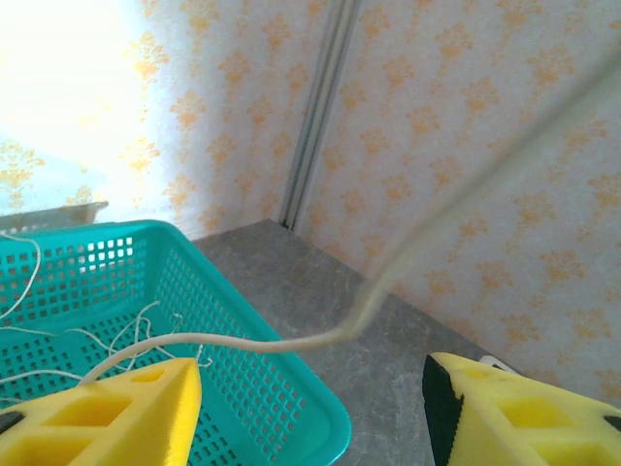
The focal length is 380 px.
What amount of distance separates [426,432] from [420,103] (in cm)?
48.9

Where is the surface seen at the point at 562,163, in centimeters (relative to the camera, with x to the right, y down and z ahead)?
(36.1, -9.9, 53.3)

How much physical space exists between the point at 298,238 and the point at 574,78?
1.652 ft

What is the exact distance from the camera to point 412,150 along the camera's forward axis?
25.90 inches

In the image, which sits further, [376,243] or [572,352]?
[376,243]

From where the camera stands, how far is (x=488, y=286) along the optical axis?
631 millimetres

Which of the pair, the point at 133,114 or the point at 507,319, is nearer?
the point at 133,114

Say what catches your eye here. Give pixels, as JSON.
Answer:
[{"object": "teal basket", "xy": [252, 359]}]

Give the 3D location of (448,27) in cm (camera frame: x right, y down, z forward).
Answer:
(21.9, -31.6, 57.9)

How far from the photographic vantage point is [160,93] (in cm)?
49.1

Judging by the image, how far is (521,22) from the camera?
52.5cm

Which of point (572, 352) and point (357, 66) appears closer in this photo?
point (572, 352)

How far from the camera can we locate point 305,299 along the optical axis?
0.59m

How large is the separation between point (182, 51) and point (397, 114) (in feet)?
1.19

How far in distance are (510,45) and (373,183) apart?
0.30 m

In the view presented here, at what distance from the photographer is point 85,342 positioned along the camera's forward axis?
41.4cm

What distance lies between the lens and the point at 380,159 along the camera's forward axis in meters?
0.70

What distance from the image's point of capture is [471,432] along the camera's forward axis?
66 millimetres
